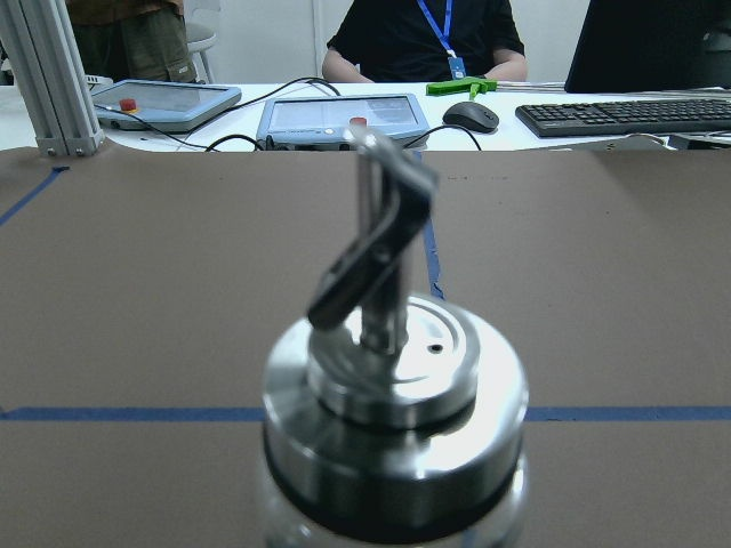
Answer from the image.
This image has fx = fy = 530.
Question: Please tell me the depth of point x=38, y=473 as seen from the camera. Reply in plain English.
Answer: It's 0.272 m away.

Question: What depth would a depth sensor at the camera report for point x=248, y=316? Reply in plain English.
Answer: 0.377 m or so.

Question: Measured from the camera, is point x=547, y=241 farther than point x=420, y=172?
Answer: yes

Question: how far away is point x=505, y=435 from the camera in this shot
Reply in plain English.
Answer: 0.094 m from the camera.

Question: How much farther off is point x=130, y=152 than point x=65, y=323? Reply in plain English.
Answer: Approximately 0.252 m.

